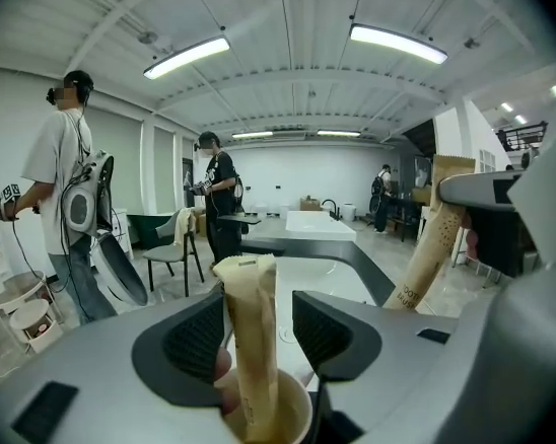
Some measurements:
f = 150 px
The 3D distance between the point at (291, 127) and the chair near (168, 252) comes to 4.43 m.
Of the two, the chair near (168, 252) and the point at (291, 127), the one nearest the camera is the chair near (168, 252).
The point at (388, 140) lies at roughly 4.06 m from the camera.
